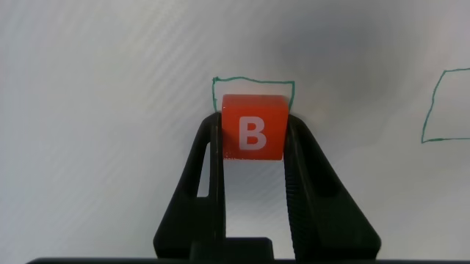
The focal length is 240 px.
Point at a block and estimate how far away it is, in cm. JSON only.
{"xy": [255, 114], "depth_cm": 10.7}
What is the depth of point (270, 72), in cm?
11.3
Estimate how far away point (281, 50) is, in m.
0.108
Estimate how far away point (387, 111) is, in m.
0.121
